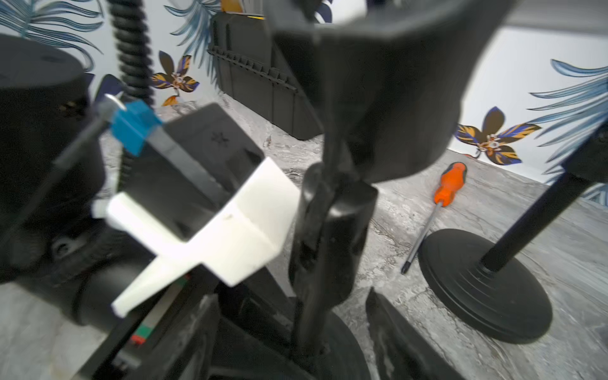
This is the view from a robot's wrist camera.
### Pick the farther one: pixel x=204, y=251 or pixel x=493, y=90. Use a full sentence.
Comparing pixel x=204, y=251 with pixel x=493, y=90, the object at greater depth is pixel x=493, y=90.

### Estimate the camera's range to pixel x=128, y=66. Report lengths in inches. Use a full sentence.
Measured from the camera, pixel x=128, y=66 is 3.0 inches away.

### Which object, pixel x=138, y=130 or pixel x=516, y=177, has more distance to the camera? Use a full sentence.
Out of pixel x=138, y=130 and pixel x=516, y=177, the one further from the camera is pixel x=516, y=177.

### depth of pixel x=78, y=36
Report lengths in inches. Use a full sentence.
The distance between the camera and pixel x=78, y=36 comes out to 16.6 inches.

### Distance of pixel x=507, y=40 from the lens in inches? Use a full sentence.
The distance from the camera to pixel x=507, y=40 is 15.3 inches.

